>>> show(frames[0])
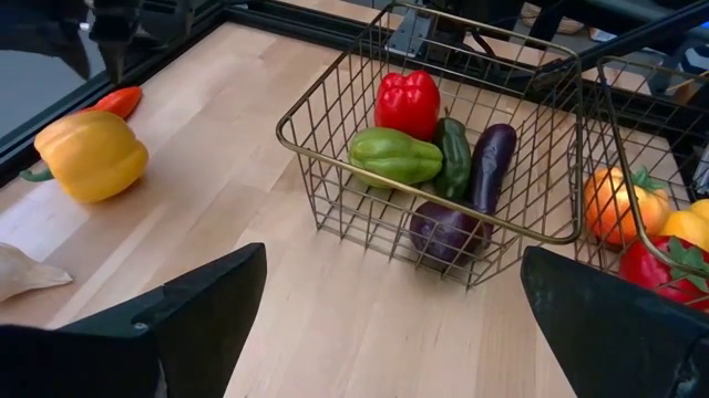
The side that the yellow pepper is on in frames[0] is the left.
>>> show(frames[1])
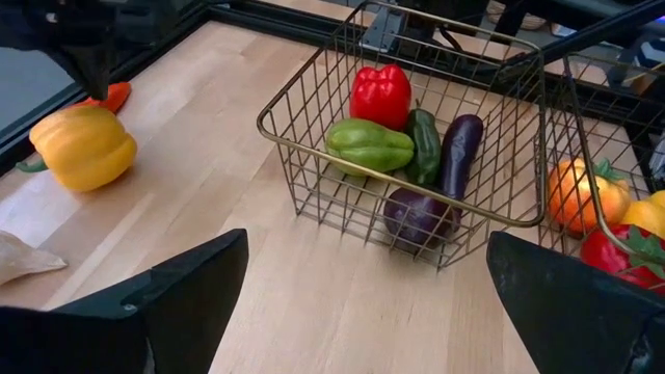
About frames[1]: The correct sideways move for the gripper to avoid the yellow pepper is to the right.
